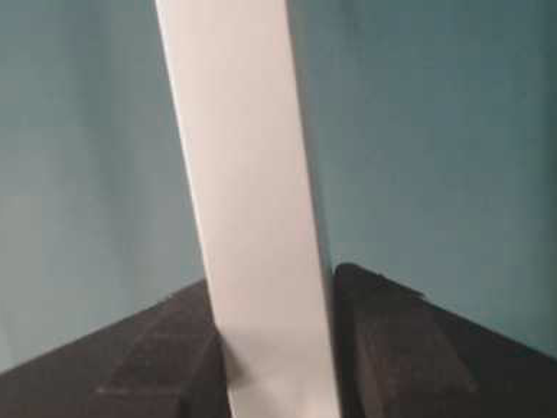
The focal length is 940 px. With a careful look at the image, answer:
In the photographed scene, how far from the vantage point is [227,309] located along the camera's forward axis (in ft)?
0.38

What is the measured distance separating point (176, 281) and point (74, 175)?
0.252 feet

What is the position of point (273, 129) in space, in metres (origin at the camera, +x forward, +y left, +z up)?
(0.108, 0.001, 0.009)

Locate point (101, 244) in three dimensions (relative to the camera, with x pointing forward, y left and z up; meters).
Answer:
(0.488, 0.092, -0.018)

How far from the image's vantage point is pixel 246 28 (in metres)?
0.10

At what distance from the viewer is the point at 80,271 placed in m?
0.49

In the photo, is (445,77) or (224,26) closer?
(224,26)

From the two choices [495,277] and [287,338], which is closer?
[287,338]

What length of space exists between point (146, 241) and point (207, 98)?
385 millimetres

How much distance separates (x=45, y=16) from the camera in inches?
17.58

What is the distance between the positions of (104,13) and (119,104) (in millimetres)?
44

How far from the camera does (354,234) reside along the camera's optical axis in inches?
18.65

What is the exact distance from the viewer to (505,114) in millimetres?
446

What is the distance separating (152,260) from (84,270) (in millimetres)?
37

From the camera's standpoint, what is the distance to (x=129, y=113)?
461 mm

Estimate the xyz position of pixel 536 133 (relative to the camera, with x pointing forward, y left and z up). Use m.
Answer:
(0.447, -0.123, 0.036)

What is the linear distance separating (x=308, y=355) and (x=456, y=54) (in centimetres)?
34.3

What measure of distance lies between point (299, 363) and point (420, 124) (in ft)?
1.13

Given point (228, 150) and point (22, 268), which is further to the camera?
point (22, 268)

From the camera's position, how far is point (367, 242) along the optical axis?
475mm

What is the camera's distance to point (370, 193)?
18.29 inches
